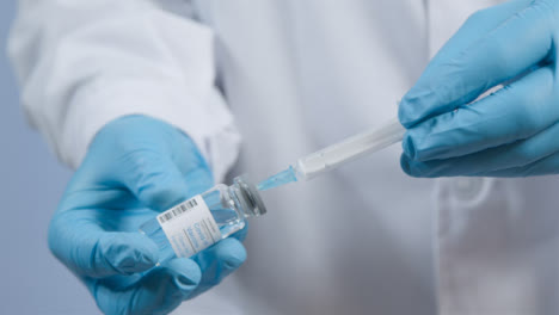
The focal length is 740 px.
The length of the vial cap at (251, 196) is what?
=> 0.02 m
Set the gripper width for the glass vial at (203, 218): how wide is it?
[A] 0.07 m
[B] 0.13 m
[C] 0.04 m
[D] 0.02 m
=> D
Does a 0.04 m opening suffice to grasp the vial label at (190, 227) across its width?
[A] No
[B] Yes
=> B
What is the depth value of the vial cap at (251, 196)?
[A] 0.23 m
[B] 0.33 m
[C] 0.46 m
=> B
